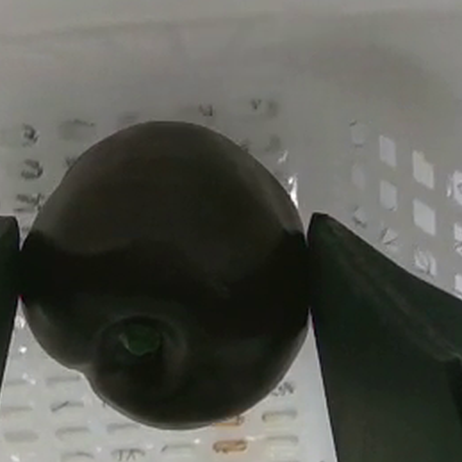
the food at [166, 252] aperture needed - 2 inches
